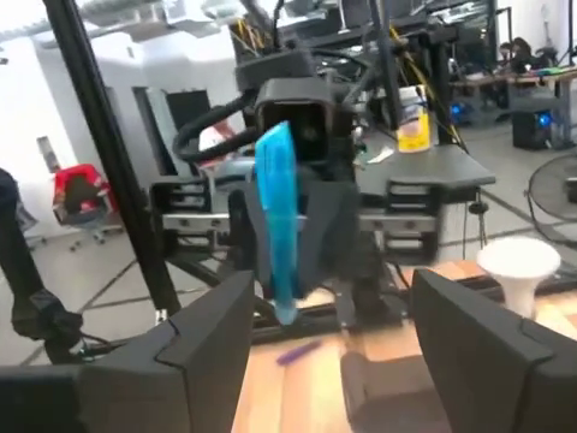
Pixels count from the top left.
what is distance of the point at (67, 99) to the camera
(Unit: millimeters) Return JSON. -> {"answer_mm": 5256}
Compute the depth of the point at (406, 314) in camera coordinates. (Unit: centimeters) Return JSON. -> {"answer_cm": 67.9}
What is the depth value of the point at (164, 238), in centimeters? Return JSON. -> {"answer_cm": 26.2}
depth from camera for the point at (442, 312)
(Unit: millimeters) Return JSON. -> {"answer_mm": 86}
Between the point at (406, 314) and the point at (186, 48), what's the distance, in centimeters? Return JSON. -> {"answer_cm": 551.1}
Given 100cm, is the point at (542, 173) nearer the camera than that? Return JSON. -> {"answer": false}
